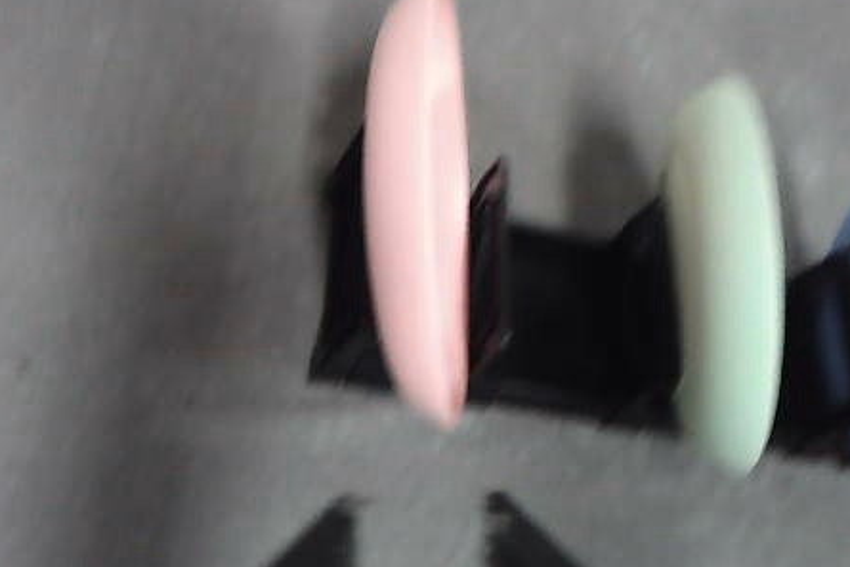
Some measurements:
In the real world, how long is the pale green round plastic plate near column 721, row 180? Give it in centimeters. roughly 18.0 centimeters
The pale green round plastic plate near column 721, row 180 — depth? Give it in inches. roughly 14.6 inches
